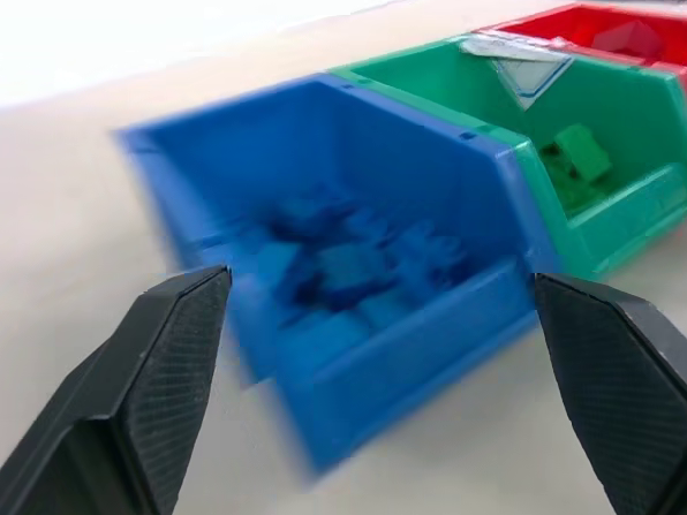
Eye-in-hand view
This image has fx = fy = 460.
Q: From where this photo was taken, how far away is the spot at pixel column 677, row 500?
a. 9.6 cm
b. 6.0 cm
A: b.
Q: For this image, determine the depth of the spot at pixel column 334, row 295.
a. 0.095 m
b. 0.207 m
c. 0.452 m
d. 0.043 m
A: b.
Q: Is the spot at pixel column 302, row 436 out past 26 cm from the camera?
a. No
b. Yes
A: a.
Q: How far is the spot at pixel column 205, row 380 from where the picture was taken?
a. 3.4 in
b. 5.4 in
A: a.
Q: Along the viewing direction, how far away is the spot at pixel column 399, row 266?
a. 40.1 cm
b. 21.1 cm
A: b.
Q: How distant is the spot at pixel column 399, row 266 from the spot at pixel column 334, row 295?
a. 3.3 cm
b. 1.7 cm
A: a.
